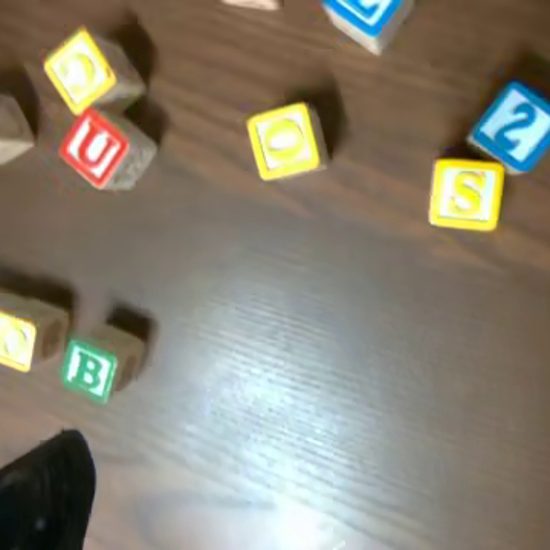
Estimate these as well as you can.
Of left or right, which half of the picture lacks the yellow cube at [466, 181]?
left
Suppose a camera move to centre the yellow cube at [466, 181] is too large. Which side of centre will the yellow cube at [466, 181] end up on, right or left?
left
